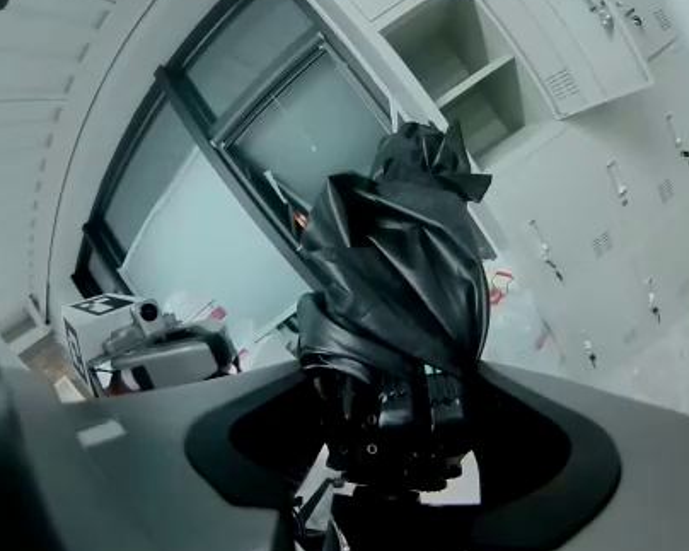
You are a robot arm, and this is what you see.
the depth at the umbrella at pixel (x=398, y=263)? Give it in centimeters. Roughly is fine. Approximately 10 cm.
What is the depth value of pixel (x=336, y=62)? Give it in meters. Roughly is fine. Approximately 1.07 m.
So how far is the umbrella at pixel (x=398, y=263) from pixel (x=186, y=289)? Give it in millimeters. Approximately 2256 mm.
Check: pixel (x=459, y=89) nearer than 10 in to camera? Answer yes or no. No.
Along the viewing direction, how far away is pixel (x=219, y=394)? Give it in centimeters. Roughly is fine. Approximately 8 cm.
